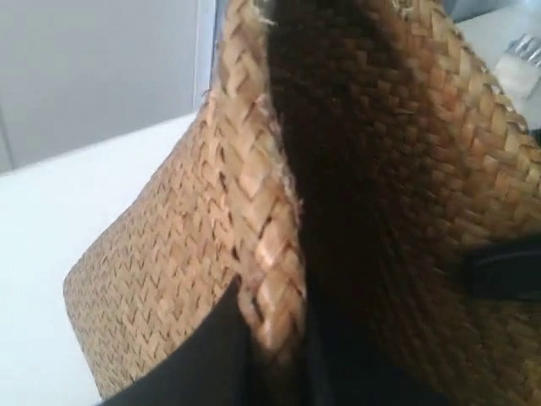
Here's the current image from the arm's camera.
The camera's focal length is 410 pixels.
(1) Which one's nearer, the spot at pixel (358, 319) or the spot at pixel (336, 392)?
Solution: spot at pixel (336, 392)
(2) From this vantage point, how far off is the spot at pixel (139, 138) (centimeters)? Leave out the unit.
Solution: 80.1
(3) How much farther into the scene does the spot at pixel (19, 317) lie than the spot at pixel (213, 378) (centimeters)? Leave out the unit.
Solution: 40.9
